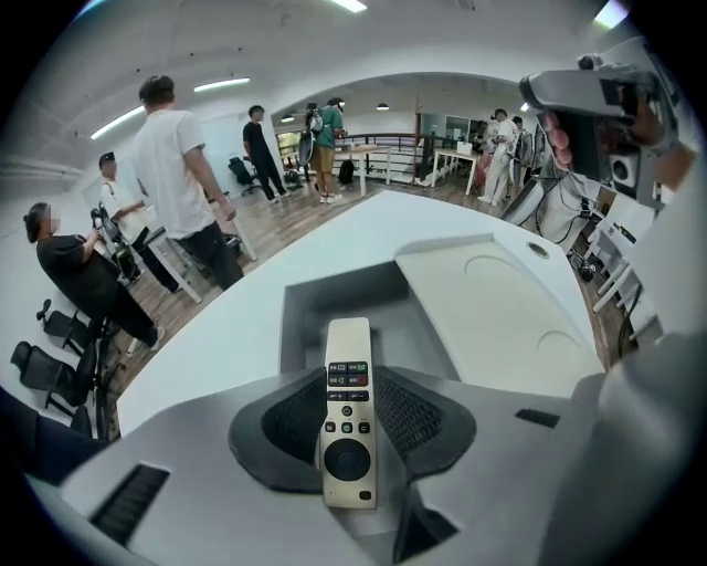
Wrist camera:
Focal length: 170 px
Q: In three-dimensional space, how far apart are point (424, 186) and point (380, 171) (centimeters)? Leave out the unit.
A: 110.0
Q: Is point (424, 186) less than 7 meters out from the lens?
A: yes
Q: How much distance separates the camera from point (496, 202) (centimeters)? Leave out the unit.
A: 219.5
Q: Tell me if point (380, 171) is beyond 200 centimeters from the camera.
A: yes
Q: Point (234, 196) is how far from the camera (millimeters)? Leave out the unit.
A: 3909
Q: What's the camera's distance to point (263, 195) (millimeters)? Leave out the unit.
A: 3493
